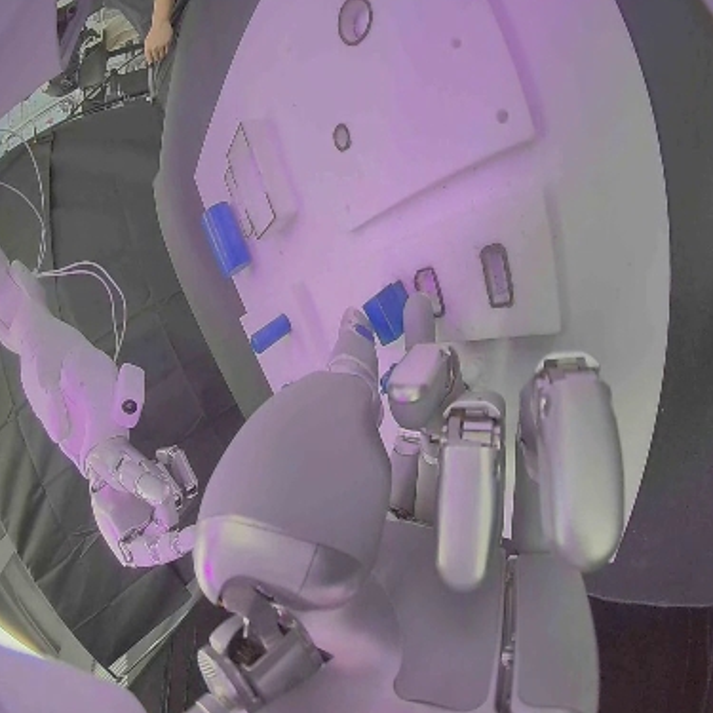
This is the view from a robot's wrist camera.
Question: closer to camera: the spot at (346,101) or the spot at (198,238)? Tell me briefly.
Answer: Should be the spot at (346,101).

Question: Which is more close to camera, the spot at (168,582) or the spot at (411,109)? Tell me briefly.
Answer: The spot at (411,109), by the look of it.

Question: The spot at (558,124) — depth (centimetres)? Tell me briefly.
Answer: 6.6cm.

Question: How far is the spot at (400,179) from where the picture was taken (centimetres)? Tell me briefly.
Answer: I'd say 11.5cm.

